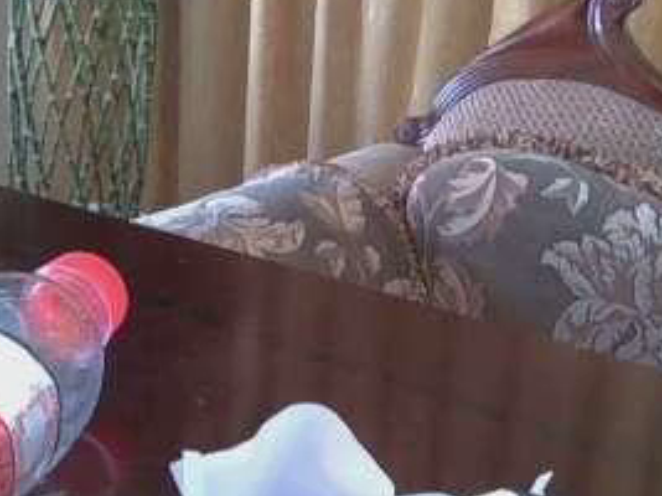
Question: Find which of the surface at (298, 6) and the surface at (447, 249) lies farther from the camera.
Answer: surface at (298, 6)

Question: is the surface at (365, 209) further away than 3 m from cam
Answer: No

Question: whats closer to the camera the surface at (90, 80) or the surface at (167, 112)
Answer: surface at (90, 80)

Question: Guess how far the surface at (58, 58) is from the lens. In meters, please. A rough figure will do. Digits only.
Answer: 1.9

